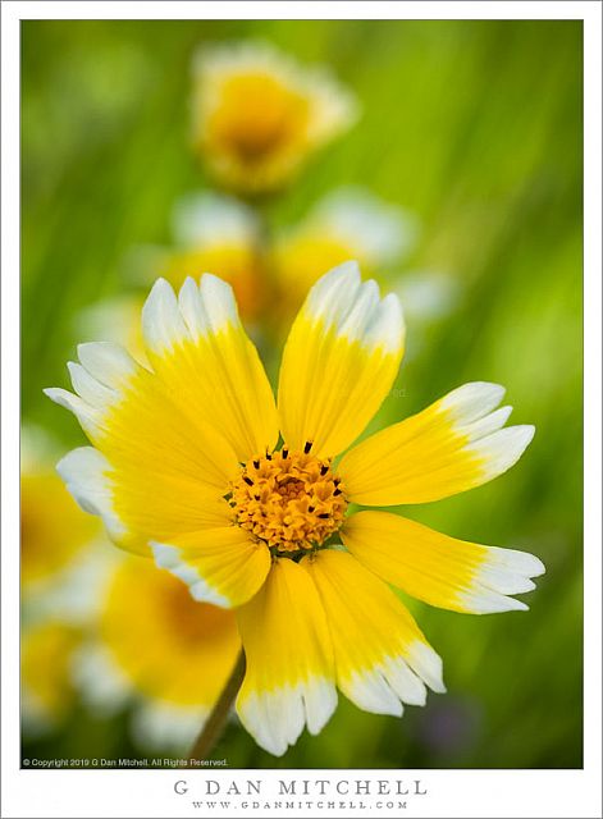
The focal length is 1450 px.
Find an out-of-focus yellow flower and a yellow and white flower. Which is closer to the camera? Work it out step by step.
Out-of-focus yellow flower: pixel (158, 654), depth ≈ 16.3 cm
Yellow and white flower: pixel (292, 493), depth ≈ 12.5 cm
Depths: 12.5 < 16.3
Closer to the camera: yellow and white flower
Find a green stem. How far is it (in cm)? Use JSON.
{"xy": [219, 714], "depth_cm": 12.2}
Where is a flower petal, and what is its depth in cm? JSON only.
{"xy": [144, 453], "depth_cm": 12.6}
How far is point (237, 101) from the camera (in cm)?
17.4
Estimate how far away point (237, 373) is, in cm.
13.1
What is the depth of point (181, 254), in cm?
18.2
